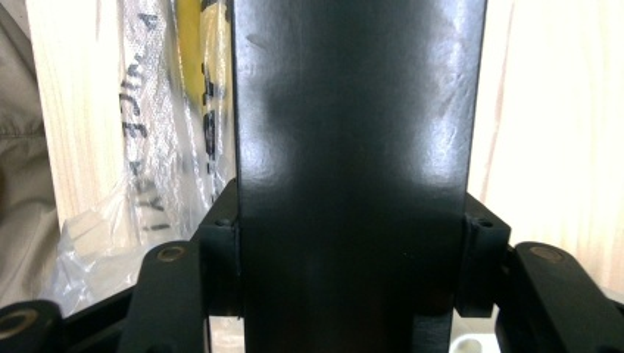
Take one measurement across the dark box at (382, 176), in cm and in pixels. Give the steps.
True size ~ 5.3 cm
Opposite edges: (239, 176), (467, 176)
Size in the image = 467 - 239 = 228 px
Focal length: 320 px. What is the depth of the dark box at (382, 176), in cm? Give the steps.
Depth = focal length * true size / size in the image = 320 * 5.3 / 228 = 7.4 cm
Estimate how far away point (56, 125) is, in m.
0.195
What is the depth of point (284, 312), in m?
0.080
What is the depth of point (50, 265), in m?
0.231
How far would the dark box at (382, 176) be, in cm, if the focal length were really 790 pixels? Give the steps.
Depth = focal length * true size / size in the image = 790 * 5.3 / 228 = 18.4 cm
